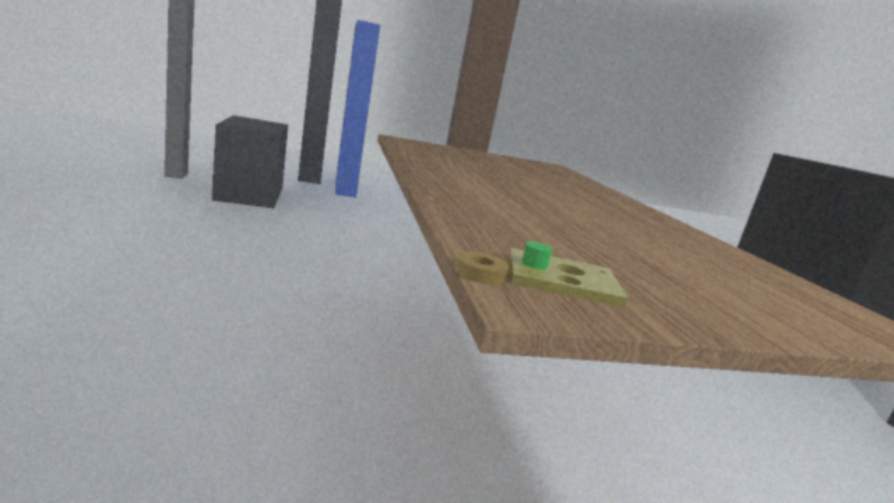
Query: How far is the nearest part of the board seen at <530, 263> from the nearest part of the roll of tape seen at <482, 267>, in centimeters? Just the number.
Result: 0.8
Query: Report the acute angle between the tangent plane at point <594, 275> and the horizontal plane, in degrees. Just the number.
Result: 0
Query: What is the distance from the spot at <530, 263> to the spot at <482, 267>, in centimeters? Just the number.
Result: 8.5
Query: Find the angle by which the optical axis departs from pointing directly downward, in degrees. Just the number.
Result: 72
